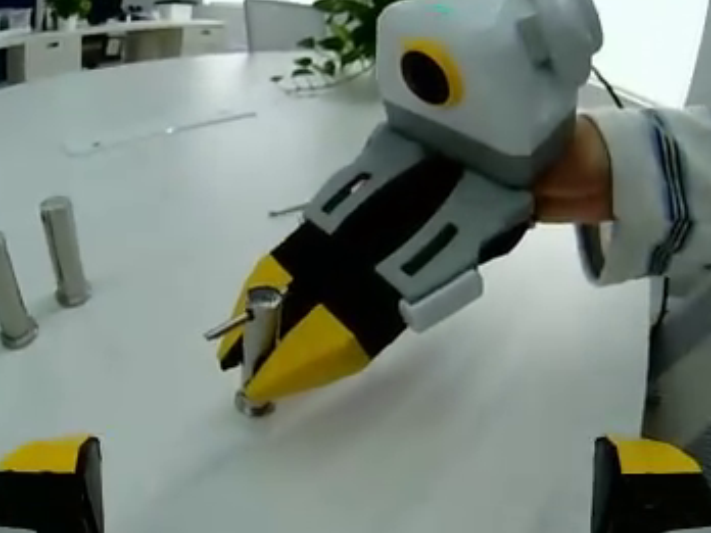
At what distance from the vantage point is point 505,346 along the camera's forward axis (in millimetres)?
266

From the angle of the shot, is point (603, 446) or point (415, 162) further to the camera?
point (415, 162)

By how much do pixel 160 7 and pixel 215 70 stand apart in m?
3.119

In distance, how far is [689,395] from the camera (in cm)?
25.4

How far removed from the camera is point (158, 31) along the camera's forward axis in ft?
9.225

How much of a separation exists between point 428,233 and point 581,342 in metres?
0.193

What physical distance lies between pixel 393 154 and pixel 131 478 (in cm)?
18.2

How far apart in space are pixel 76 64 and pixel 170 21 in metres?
1.019

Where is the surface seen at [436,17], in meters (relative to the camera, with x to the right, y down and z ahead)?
(0.028, -0.083, 0.126)

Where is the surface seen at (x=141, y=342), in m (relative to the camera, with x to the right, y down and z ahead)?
(-0.117, 0.042, 0.214)

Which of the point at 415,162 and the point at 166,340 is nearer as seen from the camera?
the point at 415,162

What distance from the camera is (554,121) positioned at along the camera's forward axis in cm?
13.9

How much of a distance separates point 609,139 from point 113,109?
0.659m

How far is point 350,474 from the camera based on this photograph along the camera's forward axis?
175 millimetres

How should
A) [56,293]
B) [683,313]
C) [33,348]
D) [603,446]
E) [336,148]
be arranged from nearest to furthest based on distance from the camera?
[603,446] < [33,348] < [56,293] < [683,313] < [336,148]

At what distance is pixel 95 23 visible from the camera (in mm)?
2624

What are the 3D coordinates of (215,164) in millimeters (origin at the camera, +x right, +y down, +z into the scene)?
(-148, -108, 432)

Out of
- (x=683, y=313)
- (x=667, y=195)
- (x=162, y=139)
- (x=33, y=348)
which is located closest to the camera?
(x=667, y=195)

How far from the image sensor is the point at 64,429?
0.514ft

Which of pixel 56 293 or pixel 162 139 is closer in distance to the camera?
pixel 56 293

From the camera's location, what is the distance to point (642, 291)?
0.361m

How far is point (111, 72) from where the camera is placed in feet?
2.671

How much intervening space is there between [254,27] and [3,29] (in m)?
4.192
